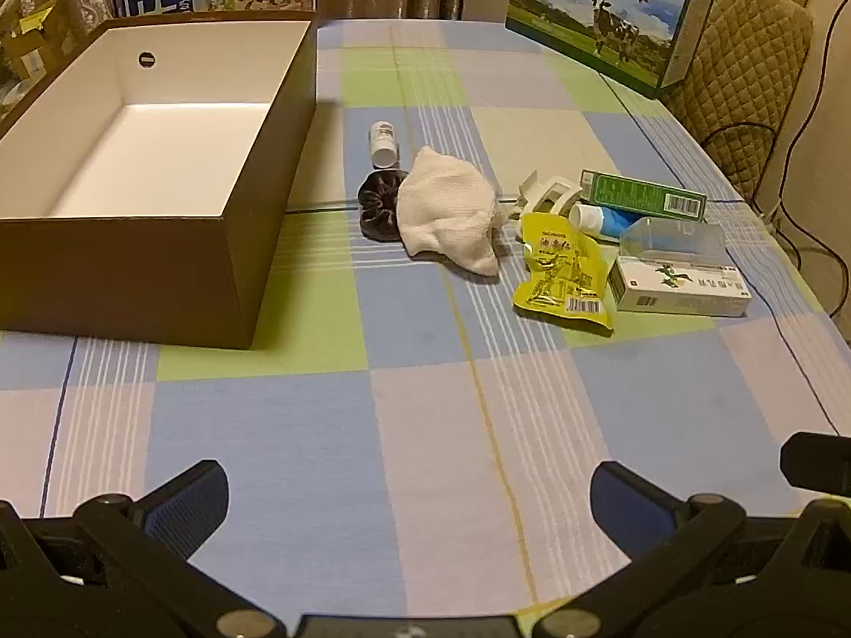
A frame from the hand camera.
**Question:** Determine whether the white cloth at <450, 216> is narrower than 48 millimeters. Yes or no?
**Answer:** no

**Question:** Ranking the yellow pouch at <565, 284> and the brown box at <33, 240> by distance from the camera, which comes out farther?
**Answer:** Between the yellow pouch at <565, 284> and the brown box at <33, 240>, the more distant from the lens is the yellow pouch.

**Question:** How far does the small white bottle at <384, 146> lie from the point of view of this shot?
**Answer:** Along the camera's viewing axis, the small white bottle at <384, 146> is 491 millimeters out.

